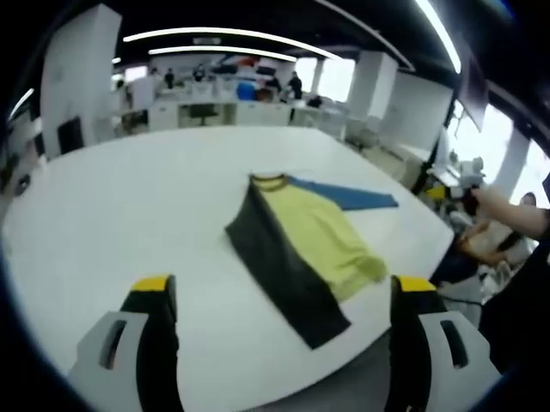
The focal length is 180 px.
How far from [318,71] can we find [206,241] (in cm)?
754.5

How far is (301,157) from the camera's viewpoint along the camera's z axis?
0.79m

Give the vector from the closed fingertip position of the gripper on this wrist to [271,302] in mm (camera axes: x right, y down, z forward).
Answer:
(-16, 122, 152)

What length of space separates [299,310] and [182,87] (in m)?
6.24

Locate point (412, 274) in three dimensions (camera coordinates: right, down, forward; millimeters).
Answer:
(339, 191, 357)

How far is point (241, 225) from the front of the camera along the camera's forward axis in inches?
15.00

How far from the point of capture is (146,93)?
58.12 inches

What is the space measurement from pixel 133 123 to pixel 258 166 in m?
4.15

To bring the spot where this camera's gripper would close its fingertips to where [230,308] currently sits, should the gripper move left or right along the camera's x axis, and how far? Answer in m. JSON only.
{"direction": "left", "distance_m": 0.081}

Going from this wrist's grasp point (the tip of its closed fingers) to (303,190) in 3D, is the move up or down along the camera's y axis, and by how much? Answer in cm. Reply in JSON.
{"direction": "up", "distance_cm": 8.4}

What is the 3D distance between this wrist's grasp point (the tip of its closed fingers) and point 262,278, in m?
0.20

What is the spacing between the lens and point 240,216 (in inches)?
15.95

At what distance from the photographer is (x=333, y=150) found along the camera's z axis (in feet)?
3.20

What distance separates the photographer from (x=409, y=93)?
3.45m

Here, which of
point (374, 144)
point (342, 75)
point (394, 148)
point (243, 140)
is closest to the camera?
point (243, 140)

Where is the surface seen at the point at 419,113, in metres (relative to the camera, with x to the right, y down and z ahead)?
(3.639, -2.306, 3.395)

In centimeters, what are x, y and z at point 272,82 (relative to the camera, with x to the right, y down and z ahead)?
(-24.8, -314.9, 414.7)

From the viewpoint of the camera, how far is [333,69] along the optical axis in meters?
5.10

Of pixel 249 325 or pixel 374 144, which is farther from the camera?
pixel 374 144

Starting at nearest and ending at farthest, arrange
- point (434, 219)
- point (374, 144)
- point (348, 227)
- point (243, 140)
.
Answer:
1. point (348, 227)
2. point (434, 219)
3. point (243, 140)
4. point (374, 144)

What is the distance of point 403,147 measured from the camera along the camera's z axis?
1.99 m

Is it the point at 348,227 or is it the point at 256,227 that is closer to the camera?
the point at 256,227

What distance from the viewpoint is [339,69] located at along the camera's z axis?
487.9 centimetres

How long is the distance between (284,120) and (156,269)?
2.65 m

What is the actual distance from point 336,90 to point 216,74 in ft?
13.57

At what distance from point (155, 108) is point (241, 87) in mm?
1186

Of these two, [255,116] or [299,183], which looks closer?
[299,183]
